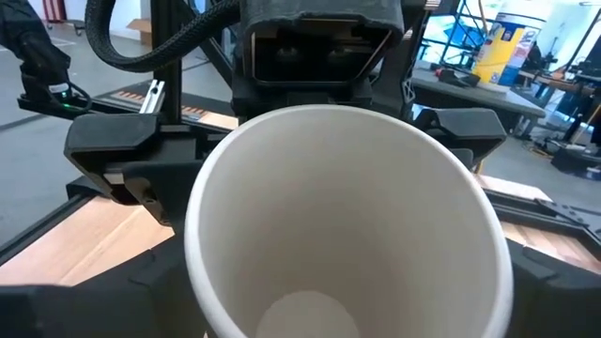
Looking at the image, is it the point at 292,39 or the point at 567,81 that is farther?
the point at 567,81

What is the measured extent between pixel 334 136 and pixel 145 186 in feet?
0.238

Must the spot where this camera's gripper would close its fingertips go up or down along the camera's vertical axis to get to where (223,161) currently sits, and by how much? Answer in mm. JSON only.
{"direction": "up", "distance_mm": 21}

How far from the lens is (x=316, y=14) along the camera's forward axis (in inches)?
3.45

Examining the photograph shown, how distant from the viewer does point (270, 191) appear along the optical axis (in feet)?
0.385

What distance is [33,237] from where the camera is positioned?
12.09 inches

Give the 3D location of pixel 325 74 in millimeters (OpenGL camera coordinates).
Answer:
(11, 38, -121)

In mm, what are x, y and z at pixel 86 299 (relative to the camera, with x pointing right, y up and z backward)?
(-30, -18, -42)

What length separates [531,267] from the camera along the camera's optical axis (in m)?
0.066

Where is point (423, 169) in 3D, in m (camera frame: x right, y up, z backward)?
(0.042, 0.000, -0.103)

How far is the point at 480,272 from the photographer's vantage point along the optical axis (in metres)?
0.075

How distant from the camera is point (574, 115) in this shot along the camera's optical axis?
4103 millimetres

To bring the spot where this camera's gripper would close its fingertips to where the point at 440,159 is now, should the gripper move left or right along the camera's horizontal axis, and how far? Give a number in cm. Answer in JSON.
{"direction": "right", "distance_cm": 3.5}

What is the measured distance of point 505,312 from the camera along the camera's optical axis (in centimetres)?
6.0

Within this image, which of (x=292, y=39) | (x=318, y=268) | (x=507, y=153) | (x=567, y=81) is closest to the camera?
(x=292, y=39)

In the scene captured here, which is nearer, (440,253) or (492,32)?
(440,253)

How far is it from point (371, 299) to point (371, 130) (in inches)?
3.04

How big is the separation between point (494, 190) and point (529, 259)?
0.626m

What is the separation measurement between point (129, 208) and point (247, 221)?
319mm

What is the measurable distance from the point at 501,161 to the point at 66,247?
3.999 m

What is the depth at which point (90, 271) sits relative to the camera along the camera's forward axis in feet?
0.934

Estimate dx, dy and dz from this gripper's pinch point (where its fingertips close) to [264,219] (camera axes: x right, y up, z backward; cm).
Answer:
(-2.4, -0.1, -1.3)

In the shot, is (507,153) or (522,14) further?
(507,153)

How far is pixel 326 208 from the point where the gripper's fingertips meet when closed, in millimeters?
23

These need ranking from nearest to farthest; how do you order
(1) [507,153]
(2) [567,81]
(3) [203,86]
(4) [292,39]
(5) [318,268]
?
(4) [292,39] → (5) [318,268] → (3) [203,86] → (1) [507,153] → (2) [567,81]

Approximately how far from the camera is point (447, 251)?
0.088 meters
